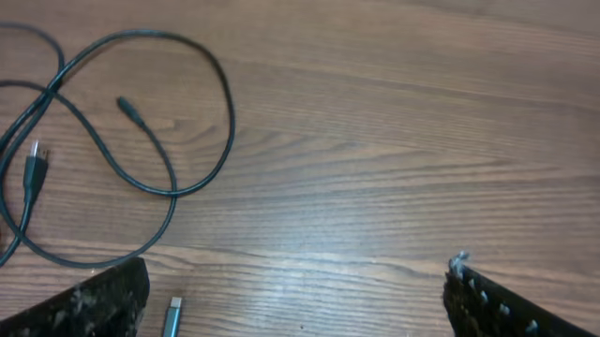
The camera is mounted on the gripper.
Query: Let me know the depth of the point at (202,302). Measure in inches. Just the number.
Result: 9.4
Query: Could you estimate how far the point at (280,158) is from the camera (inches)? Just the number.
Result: 12.0
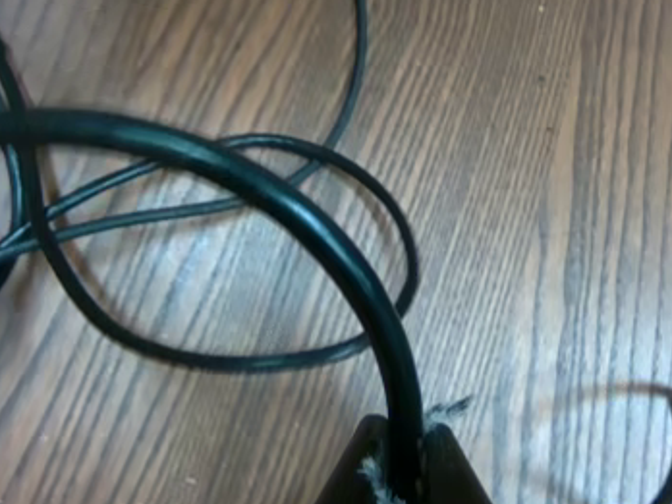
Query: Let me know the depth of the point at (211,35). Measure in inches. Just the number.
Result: 9.5
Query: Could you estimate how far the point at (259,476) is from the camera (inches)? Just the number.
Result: 8.7
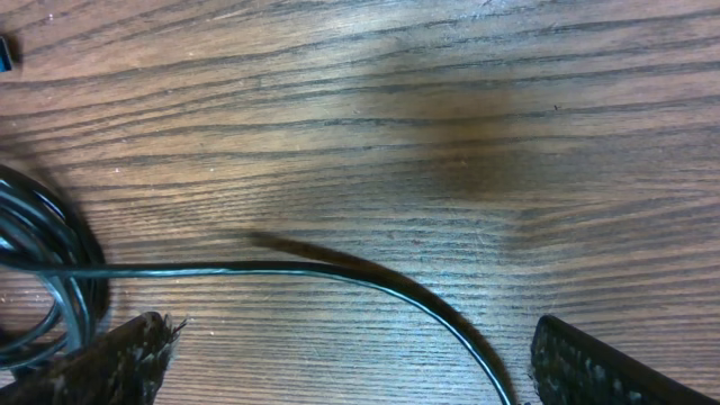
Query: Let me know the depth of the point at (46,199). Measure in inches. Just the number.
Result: 5.7
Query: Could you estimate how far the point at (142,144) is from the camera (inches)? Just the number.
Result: 5.3
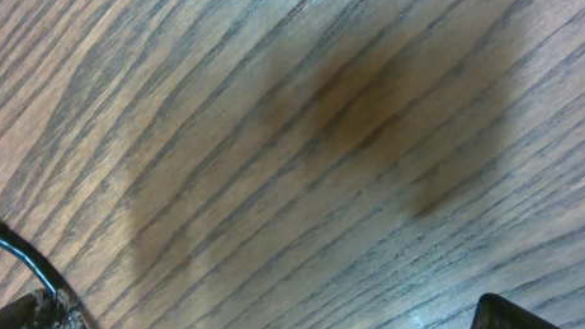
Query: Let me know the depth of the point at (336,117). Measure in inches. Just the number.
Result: 4.7
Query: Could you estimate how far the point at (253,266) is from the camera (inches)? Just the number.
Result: 5.3
